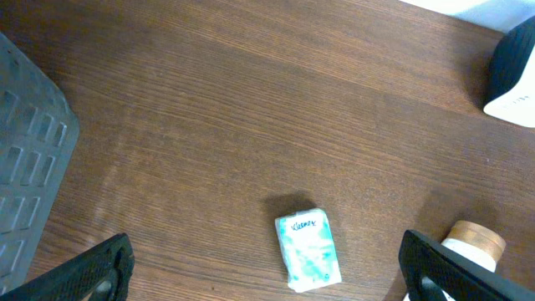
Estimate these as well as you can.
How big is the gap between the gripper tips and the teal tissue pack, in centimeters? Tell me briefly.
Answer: Estimated at 19.4 cm.
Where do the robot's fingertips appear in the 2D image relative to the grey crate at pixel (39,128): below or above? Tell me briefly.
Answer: The robot's fingertips appear below the grey crate at pixel (39,128) in the 2D image.
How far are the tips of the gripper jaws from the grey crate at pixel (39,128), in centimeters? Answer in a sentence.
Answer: It measures 22.7 cm.
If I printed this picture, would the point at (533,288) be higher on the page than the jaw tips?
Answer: No.
